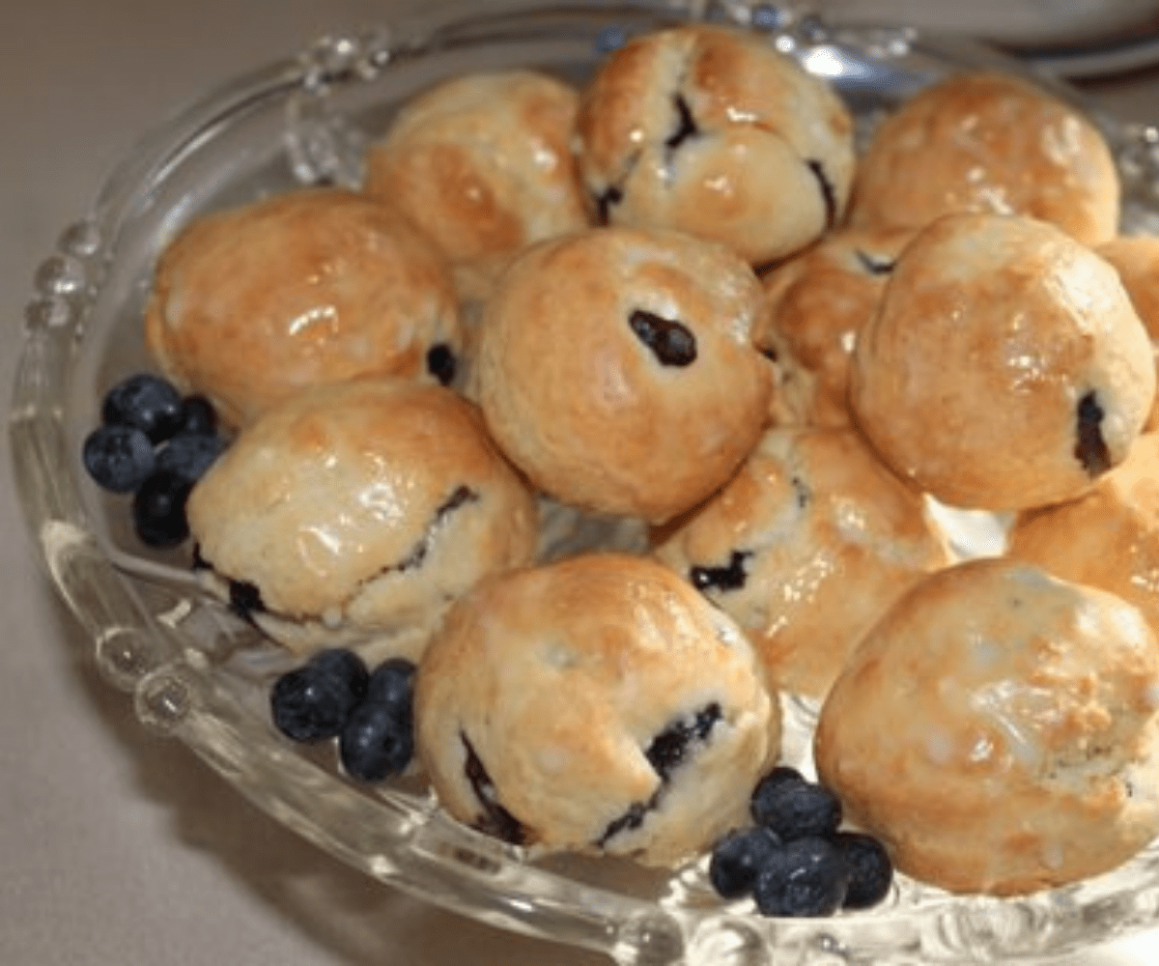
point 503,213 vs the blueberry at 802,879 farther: point 503,213
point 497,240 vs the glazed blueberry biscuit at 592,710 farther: point 497,240
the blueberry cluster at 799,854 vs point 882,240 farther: point 882,240
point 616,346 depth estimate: 51.0 centimeters
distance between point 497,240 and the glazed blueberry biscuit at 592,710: 12.9 centimeters
